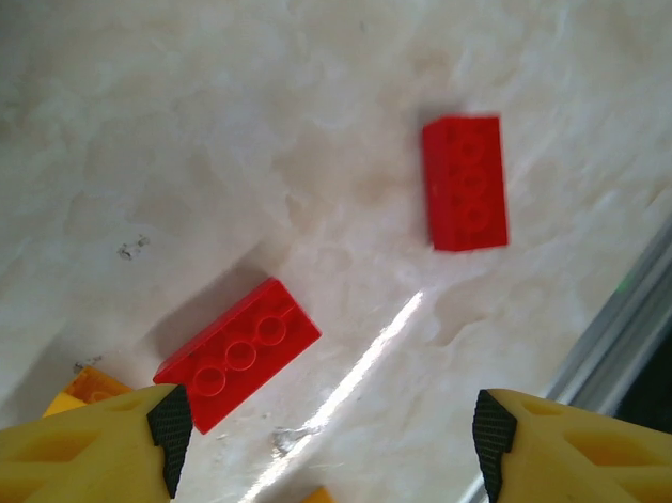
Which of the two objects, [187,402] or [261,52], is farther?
[261,52]

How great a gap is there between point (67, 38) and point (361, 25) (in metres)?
0.130

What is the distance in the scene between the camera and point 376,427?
21.4cm

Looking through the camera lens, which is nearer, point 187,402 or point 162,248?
point 187,402

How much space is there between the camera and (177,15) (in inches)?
7.19

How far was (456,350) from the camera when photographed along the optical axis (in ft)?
0.738

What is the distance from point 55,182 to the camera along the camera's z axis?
17.2 centimetres

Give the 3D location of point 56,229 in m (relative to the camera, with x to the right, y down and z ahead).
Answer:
(-0.117, -0.009, 0.173)

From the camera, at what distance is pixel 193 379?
6.66 inches

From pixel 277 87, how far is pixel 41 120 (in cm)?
10.0

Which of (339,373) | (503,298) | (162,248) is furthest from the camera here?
(503,298)

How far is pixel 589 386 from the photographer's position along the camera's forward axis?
0.254 meters

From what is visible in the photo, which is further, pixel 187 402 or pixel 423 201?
pixel 423 201

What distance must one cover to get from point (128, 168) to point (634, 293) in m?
0.290

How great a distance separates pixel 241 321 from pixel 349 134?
10.3cm

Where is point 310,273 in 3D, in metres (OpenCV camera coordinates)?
(-0.012, 0.011, 0.202)

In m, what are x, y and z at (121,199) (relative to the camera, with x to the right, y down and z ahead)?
(-0.093, -0.023, 0.179)

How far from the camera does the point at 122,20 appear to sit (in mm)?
177

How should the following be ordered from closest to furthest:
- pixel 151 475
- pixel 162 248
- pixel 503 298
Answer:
1. pixel 151 475
2. pixel 162 248
3. pixel 503 298

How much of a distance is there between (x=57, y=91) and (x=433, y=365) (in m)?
0.216

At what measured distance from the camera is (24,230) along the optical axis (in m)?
0.170

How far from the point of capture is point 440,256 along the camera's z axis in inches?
8.67

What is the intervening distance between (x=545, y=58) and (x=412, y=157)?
0.099 metres
